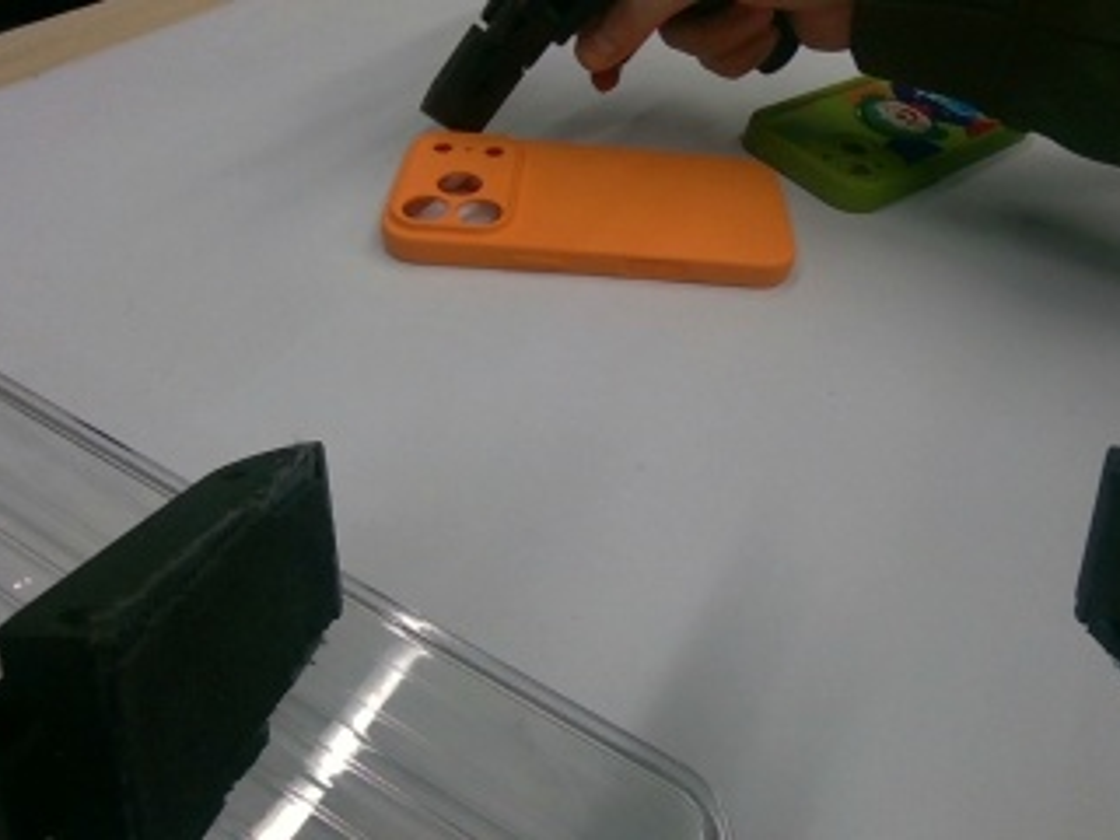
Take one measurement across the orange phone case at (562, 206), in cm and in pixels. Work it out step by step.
Actual size ≈ 15.1 cm
Endpoints: (388, 193), (790, 223)
Size in the image = √((790 − 388)² + (223 − 193)²) = 403 px
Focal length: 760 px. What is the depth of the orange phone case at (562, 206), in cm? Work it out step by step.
Distance from the camera = focal length × actual size ÷ size in the image = 760 × 15.1 ÷ 403 = 28.5 cm
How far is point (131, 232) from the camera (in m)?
0.27
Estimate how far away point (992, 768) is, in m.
0.18
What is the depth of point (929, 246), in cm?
31.4
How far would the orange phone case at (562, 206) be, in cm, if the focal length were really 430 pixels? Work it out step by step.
Distance from the camera = focal length × actual size ÷ size in the image = 430 × 15.1 ÷ 403 = 16.1 cm
